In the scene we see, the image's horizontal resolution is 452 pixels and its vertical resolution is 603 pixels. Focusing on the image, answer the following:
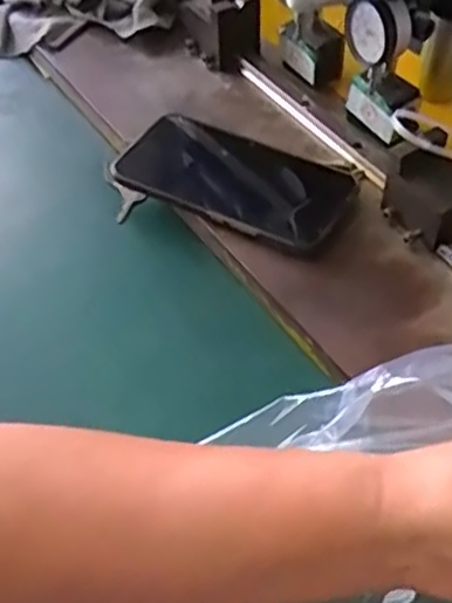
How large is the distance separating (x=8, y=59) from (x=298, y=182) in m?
0.28

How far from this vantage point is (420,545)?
26.8 cm

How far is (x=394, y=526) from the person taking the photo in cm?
26.7

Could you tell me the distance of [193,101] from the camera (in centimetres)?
58.6

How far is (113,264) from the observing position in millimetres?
555

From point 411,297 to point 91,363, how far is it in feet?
0.82

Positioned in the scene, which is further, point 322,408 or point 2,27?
point 2,27

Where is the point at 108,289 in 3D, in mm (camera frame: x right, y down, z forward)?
(-87, -8, 555)

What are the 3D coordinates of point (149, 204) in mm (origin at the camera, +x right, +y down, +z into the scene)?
(-56, -70, 548)

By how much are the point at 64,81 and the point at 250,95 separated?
169mm

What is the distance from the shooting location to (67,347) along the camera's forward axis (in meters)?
0.56

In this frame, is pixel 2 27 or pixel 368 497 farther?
pixel 2 27

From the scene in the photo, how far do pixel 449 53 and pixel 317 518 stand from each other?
40.1cm

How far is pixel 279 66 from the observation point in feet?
2.01

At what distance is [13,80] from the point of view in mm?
655

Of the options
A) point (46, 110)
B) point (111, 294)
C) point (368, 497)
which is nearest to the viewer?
point (368, 497)

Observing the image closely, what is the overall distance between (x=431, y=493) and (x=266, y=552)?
2.60 inches

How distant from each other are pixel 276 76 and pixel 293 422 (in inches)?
12.79

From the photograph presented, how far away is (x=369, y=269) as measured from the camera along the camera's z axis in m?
0.46

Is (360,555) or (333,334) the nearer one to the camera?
(360,555)

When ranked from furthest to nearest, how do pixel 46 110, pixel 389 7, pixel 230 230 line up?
pixel 46 110 > pixel 230 230 > pixel 389 7

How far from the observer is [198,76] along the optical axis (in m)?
0.60

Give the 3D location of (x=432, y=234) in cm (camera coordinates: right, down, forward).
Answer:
(13.0, -4.2, 46.4)
